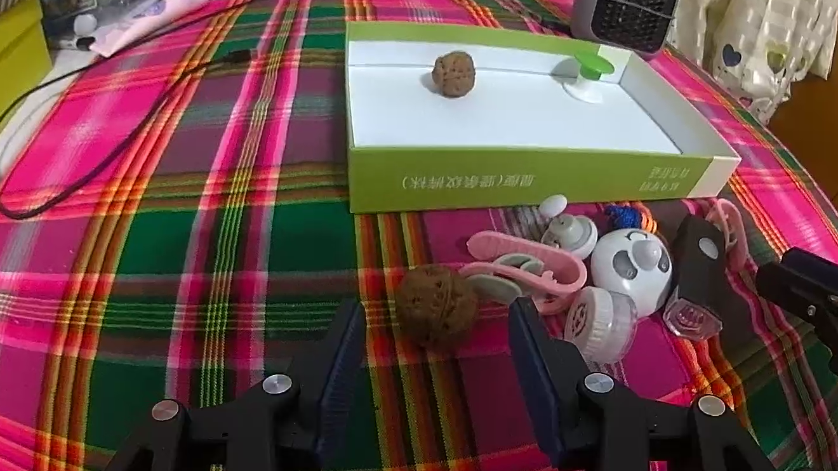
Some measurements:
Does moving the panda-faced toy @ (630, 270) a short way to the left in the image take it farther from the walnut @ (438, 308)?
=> No.
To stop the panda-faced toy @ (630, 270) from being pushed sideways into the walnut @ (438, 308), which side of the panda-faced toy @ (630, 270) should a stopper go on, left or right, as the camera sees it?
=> Left.
